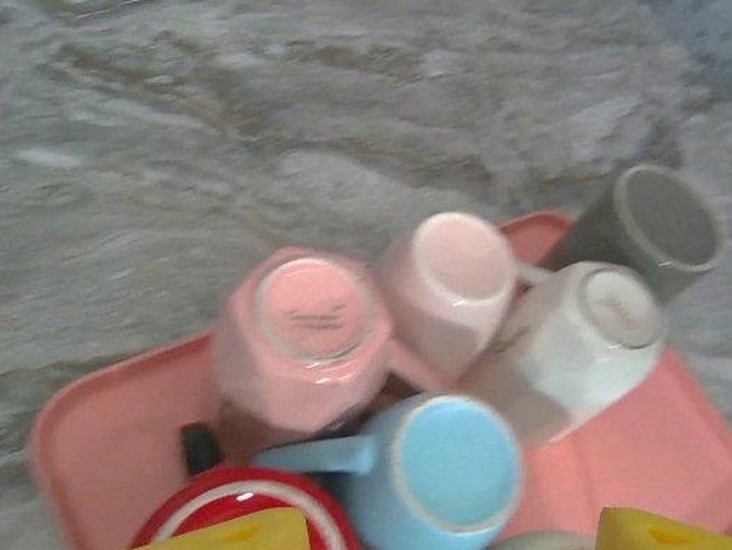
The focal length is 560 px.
(1) Which side of the gripper jaws is the handle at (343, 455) on in the image, right or left?
Solution: Left
(2) From the gripper's fingertips, is the light blue mug farther than 3 in away in a straight line? (Y/N)
Solution: Y
